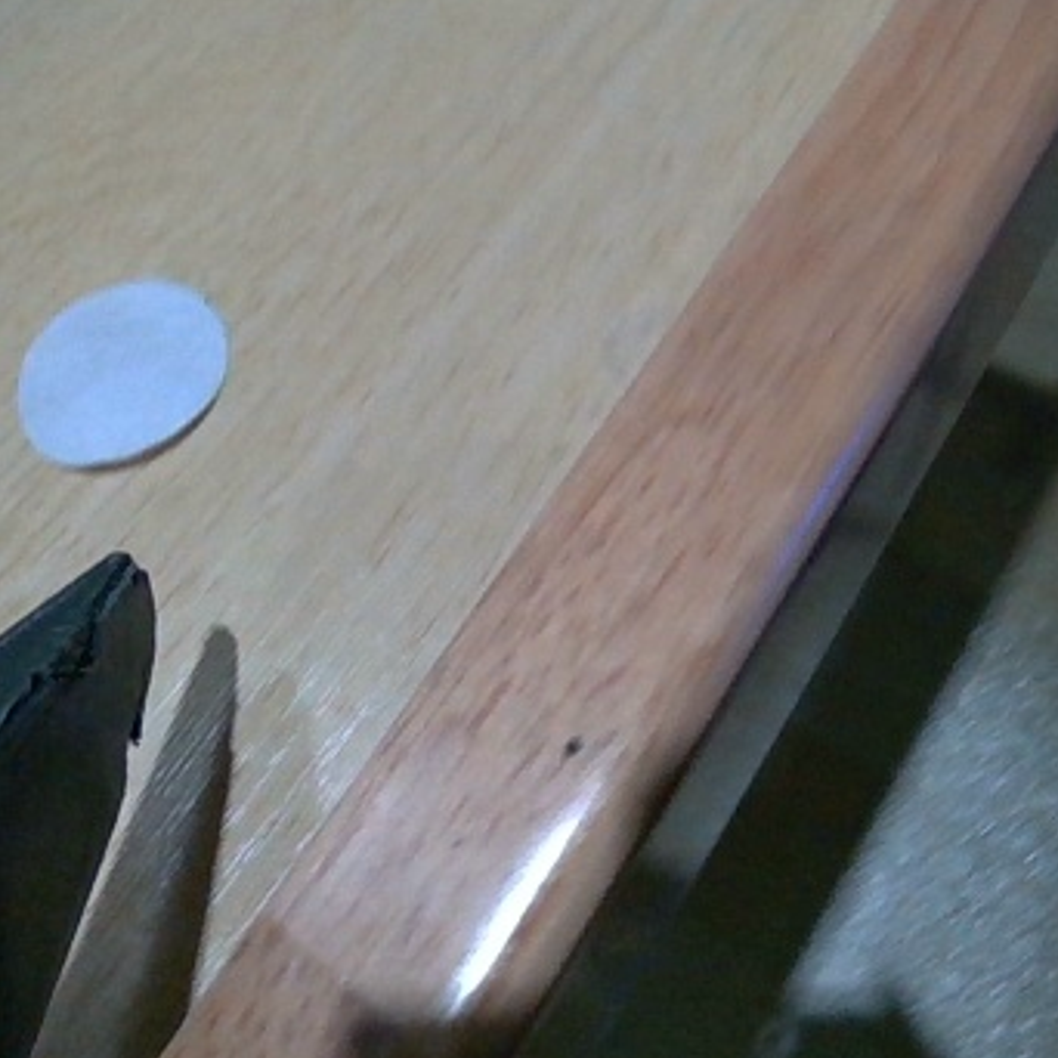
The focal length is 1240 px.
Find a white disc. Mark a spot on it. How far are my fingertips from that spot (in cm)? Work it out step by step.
Where the fingertips would meet: at (644, 614), depth ≈ 10.2 cm
White disc: at (128, 372), depth ≈ 14.1 cm
Forward = object depth - fingertip depth = 14.1 - 10.2 = 3.9 cm
Right of the fingertips ≈ -5.6 cm
Down from the fingertips ≈ -1.9 cm
Straight-line distance = √(forward² + right² + down²) = √(3.9² + (-5.6)² + (-1.9)²) = 7.1 cm
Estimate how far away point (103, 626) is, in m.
0.092
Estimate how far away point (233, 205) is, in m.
0.154
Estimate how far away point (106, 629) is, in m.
0.092
